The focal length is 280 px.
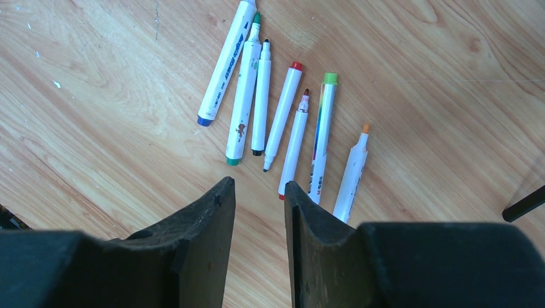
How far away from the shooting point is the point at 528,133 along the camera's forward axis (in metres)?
0.196

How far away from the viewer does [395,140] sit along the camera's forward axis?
20.7 centimetres

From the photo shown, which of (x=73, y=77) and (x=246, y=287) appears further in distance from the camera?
(x=246, y=287)

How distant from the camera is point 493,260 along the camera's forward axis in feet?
0.103

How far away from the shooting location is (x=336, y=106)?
8.08 inches

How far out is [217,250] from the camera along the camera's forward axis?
10.3 cm

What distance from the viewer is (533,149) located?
19.8 centimetres

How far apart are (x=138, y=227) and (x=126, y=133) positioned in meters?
0.087

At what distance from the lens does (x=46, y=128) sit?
235mm

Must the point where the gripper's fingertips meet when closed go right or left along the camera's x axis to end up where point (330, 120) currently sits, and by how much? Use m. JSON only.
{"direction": "right", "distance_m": 0.049}

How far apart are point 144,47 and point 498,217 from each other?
30.4 cm

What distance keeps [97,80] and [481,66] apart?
286 millimetres

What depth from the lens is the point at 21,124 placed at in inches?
9.31

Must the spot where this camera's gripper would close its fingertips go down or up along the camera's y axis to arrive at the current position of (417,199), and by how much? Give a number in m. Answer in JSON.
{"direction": "down", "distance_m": 0.020}

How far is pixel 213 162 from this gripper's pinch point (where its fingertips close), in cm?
8.7

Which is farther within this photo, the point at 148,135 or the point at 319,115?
the point at 148,135

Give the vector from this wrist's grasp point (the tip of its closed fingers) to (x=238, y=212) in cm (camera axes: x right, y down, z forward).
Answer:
(-2.1, 3.3, 8.6)

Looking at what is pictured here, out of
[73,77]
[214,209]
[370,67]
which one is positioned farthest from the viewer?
[73,77]

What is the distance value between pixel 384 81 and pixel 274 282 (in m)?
0.193

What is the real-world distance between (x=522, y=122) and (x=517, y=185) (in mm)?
48

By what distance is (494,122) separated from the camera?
0.196m

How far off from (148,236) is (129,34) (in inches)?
7.53

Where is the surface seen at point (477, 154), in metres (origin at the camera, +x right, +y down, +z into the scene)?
(0.154, 0.001, 0.203)

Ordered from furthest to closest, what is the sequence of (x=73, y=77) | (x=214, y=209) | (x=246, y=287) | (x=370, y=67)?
(x=246, y=287) > (x=73, y=77) > (x=370, y=67) > (x=214, y=209)

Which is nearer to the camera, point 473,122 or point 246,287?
point 473,122

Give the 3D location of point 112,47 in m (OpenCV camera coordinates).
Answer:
(-0.122, -0.082, 0.212)

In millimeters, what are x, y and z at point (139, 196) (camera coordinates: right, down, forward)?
(-114, 38, 242)
